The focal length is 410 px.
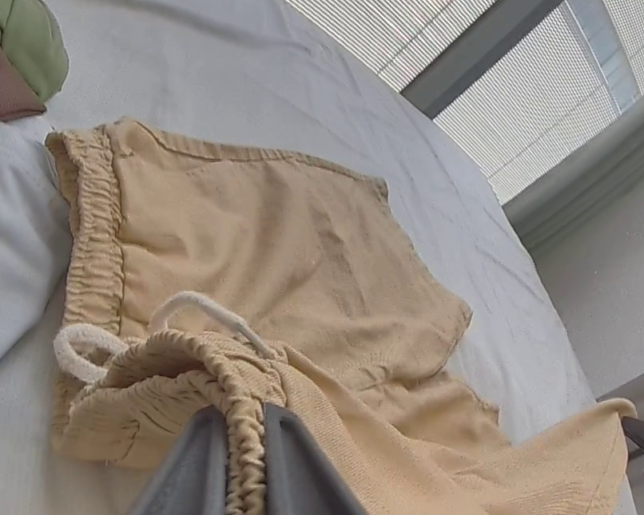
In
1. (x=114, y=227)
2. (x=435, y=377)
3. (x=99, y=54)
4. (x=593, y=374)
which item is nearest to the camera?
(x=114, y=227)

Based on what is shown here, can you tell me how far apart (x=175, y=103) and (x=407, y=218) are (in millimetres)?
389

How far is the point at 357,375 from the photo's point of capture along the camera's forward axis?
0.306 m

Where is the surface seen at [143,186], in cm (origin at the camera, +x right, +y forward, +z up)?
(-9.9, 21.5, 3.9)

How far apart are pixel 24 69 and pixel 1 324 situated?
0.545 feet

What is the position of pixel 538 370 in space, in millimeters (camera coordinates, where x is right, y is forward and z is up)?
(386, 715, -204)

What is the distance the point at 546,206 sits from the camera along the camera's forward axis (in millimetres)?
1783

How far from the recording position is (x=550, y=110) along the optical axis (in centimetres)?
155.0

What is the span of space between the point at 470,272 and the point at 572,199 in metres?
1.417

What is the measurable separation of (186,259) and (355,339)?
0.159 metres

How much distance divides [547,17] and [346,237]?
1380 mm

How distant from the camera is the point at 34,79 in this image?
8.14 inches

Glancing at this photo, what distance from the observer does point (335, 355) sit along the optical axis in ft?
1.004

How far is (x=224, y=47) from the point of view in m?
0.482

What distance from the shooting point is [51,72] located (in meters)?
0.218

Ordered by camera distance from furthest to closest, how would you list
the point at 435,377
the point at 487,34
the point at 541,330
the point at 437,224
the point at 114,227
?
the point at 487,34 > the point at 541,330 > the point at 437,224 > the point at 435,377 > the point at 114,227

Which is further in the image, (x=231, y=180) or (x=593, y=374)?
(x=593, y=374)

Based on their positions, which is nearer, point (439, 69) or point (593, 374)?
point (439, 69)

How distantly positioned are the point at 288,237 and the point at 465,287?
40.3 cm

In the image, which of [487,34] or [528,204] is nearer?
[487,34]

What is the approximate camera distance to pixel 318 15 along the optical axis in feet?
3.832

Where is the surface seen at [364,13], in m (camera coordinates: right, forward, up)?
(0.163, 1.196, 0.767)

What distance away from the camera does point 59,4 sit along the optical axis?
11.17 inches
